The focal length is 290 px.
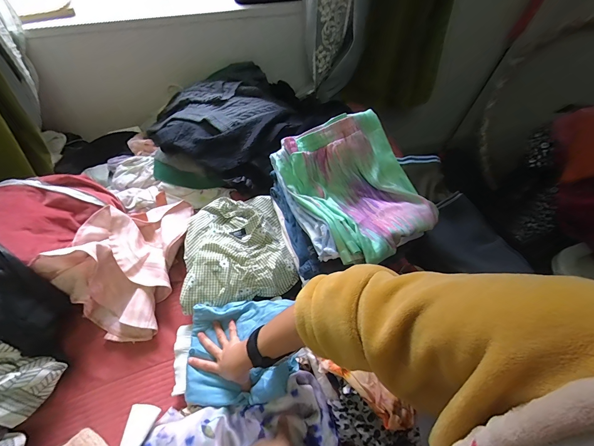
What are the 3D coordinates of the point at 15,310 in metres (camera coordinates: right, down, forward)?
(-0.554, 0.172, 0.576)

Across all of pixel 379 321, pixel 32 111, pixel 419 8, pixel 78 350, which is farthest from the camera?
pixel 419 8

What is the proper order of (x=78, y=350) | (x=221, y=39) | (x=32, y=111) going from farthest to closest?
(x=221, y=39) > (x=32, y=111) > (x=78, y=350)

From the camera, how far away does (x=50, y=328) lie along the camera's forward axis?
615 millimetres

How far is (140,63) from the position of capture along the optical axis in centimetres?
102.8

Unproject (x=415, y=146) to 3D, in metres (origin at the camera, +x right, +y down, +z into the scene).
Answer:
(0.654, -0.424, 1.619)

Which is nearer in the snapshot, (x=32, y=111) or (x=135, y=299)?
(x=135, y=299)

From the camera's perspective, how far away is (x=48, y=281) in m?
0.624

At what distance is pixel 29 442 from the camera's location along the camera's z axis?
0.541m

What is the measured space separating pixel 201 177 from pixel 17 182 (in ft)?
1.421

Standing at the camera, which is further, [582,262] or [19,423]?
[582,262]

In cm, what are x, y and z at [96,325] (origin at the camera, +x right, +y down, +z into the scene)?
(-46.4, 23.7, 67.6)

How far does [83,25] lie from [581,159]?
1.553 m

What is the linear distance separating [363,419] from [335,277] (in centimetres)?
29.6

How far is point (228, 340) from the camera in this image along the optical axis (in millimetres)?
617

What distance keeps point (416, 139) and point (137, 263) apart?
1440 millimetres

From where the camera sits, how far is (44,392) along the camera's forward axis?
566mm

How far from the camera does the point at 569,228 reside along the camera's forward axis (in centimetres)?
87.5

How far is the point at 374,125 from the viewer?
703 millimetres

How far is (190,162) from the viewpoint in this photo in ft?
2.760

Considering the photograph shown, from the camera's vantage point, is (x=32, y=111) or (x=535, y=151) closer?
(x=32, y=111)

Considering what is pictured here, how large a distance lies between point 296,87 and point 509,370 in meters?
1.121

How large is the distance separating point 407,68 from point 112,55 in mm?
1084
